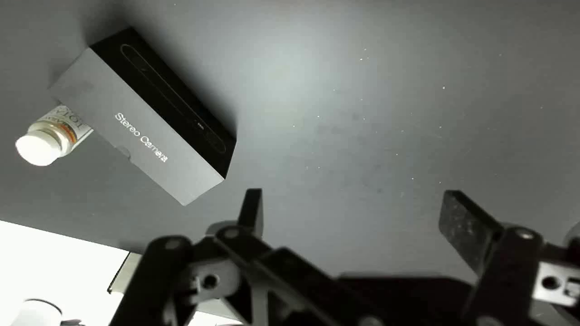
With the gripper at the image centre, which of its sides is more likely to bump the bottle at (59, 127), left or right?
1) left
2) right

1

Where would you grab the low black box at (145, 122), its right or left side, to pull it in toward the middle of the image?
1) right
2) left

1

